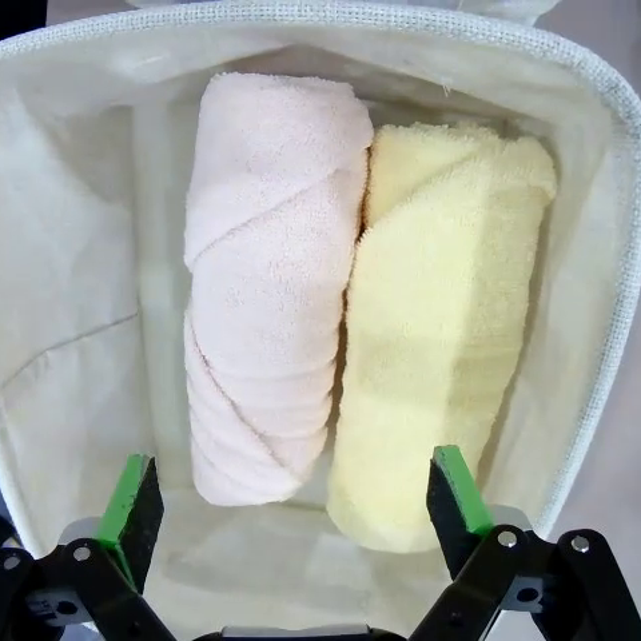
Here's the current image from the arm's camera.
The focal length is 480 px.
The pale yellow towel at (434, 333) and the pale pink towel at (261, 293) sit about 7.2 cm from each other.
